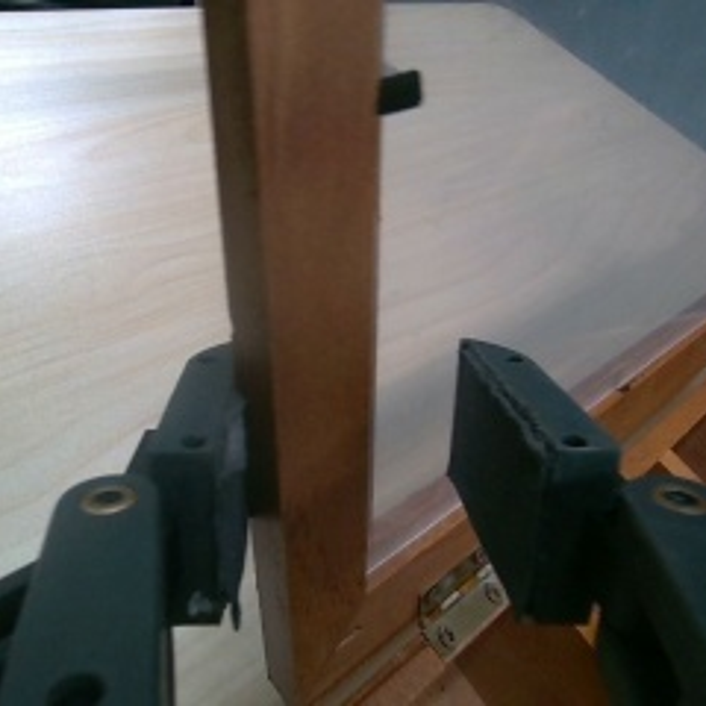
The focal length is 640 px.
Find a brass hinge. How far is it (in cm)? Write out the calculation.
Location: (466, 598)
Edge pixels: (439, 580), (482, 628)
Apparent size = sqrt((482 - 439)^2 + (628 - 580)^2) = 64 px
Real size ≈ 1.2 cm
Distance from the camera = focal length * real size / apparent size = 640 * 1.2 / 64 = 12.0 cm
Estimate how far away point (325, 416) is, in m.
0.08
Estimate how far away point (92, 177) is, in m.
0.26
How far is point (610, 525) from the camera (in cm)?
6.9
